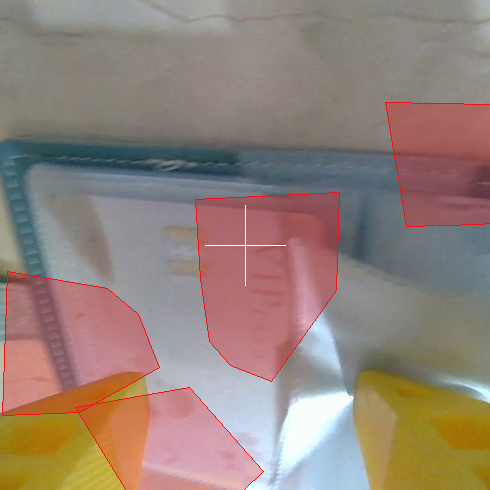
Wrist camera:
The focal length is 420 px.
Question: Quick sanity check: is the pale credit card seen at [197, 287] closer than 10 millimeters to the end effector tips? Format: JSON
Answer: {"answer": false}

